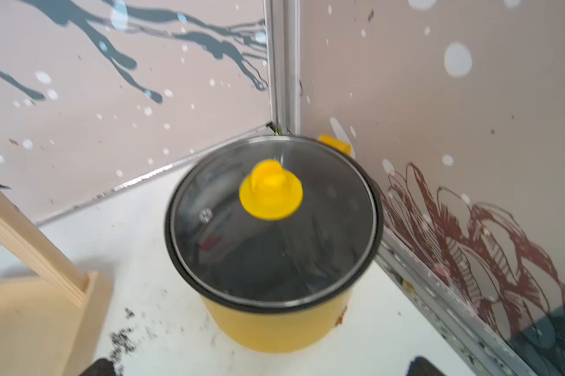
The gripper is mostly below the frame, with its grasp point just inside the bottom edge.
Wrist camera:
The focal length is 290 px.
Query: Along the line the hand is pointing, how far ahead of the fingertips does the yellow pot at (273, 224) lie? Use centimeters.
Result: 12.5 cm
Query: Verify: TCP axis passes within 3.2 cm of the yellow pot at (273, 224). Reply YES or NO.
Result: YES
